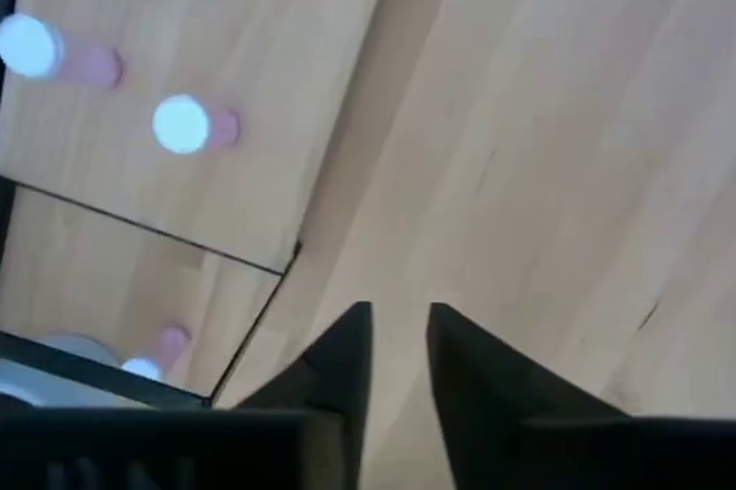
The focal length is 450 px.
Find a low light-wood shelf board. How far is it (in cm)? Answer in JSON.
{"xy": [102, 280], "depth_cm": 34.5}
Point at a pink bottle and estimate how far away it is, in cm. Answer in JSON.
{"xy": [44, 54], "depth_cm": 20.5}
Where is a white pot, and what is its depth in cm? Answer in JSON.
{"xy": [7, 378], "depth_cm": 29.1}
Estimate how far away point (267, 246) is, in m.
0.289
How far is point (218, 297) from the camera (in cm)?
34.6
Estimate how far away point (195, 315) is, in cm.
35.1
